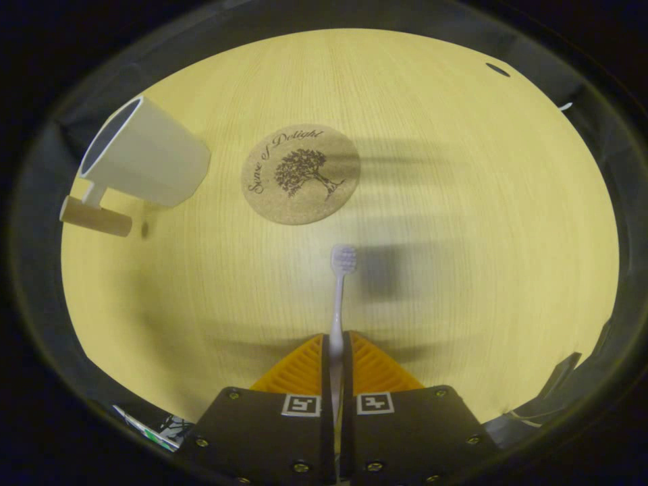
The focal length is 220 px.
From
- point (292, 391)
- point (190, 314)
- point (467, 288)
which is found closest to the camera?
point (292, 391)

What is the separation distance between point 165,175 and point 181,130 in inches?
1.64

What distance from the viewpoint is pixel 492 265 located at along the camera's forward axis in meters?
0.129

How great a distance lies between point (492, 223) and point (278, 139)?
192 mm

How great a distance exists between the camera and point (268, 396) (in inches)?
2.44

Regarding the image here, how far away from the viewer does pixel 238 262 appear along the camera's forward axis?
0.154m

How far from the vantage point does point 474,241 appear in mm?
134

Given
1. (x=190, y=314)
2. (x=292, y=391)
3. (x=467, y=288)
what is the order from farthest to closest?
(x=190, y=314) → (x=467, y=288) → (x=292, y=391)

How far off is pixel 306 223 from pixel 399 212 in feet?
0.215

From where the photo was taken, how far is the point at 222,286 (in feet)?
0.502

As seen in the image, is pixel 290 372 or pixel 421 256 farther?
pixel 421 256

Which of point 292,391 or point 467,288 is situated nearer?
point 292,391

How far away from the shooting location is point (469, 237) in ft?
0.442

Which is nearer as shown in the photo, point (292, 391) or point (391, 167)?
point (292, 391)

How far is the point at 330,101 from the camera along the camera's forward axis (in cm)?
16.5

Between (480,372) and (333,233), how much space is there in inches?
7.47

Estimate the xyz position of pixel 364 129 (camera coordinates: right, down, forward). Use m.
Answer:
(0.032, -0.109, 0.156)

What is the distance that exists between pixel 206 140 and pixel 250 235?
0.133 metres

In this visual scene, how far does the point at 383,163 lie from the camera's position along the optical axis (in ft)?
0.493

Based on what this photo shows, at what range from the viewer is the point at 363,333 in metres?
0.137

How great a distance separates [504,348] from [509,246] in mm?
104

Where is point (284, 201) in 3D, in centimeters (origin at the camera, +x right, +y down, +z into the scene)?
(-2.9, -3.4, 15.2)

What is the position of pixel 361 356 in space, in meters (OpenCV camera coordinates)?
(0.020, 0.071, 0.103)
